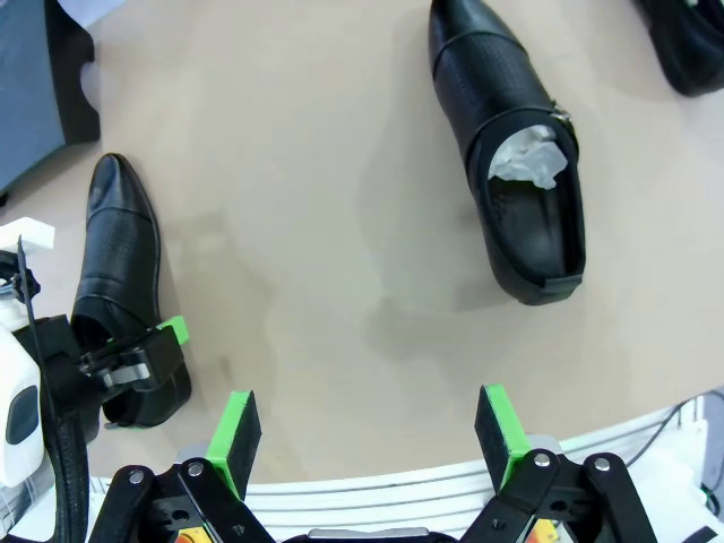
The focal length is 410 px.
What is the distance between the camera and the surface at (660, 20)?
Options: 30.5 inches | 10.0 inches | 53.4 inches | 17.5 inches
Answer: 10.0 inches
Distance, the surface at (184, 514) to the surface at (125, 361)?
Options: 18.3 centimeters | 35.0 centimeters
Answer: 18.3 centimeters
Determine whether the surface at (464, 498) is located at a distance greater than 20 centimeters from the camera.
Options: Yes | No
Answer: Yes
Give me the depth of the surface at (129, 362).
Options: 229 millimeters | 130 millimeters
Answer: 229 millimeters
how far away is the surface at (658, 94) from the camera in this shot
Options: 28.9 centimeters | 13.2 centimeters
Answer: 28.9 centimeters
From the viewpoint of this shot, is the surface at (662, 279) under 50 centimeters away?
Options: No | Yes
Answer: Yes
